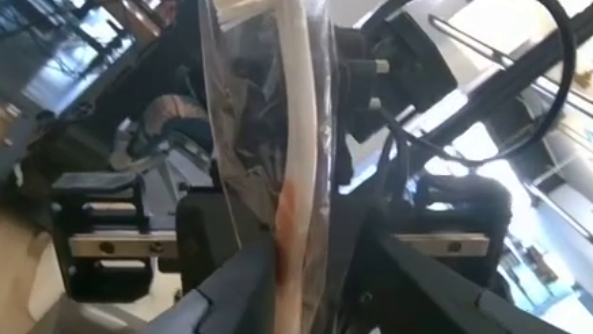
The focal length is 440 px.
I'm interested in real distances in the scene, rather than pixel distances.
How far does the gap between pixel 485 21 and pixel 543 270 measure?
2.666 meters

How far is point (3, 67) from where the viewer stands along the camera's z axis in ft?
6.786

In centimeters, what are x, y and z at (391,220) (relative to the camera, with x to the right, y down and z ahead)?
(4.0, 2.3, 18.9)

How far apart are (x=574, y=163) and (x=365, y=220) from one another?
538.9 centimetres

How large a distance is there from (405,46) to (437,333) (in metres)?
0.187

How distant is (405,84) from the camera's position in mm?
237

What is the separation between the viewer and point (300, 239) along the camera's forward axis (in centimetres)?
10.3

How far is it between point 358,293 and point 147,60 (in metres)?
0.440

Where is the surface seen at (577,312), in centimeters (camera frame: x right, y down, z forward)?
(283.0, 147.1, 442.0)

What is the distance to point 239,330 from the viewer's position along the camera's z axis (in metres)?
0.060

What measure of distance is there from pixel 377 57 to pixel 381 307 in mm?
163

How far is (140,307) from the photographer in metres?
0.552

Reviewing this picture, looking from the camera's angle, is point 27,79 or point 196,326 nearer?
point 196,326

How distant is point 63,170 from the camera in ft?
1.862

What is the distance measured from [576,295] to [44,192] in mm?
5195

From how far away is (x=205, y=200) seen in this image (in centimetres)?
15.9

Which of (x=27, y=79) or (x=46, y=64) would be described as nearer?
(x=27, y=79)

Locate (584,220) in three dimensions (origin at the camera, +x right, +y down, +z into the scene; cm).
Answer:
(300.5, 56.0, 459.2)

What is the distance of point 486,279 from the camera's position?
186 mm

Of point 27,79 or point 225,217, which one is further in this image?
point 27,79

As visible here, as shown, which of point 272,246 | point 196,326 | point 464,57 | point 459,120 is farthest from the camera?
point 464,57

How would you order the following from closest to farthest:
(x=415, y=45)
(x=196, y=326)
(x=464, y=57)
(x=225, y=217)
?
1. (x=196, y=326)
2. (x=225, y=217)
3. (x=415, y=45)
4. (x=464, y=57)

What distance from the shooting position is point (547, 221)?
15.749 feet
